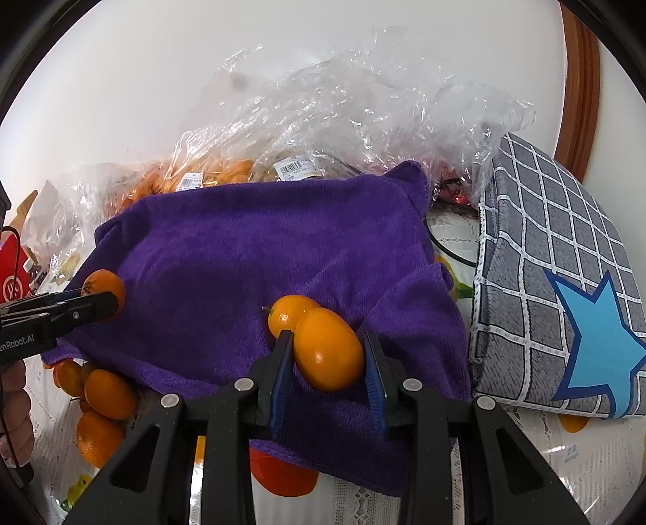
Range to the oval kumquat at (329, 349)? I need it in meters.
0.100 m
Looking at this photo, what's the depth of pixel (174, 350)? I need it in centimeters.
14.6 cm
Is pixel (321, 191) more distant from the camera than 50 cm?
No
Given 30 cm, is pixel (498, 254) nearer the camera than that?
Yes
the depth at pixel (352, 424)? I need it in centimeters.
8.6 cm
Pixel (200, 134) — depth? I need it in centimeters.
30.2 cm
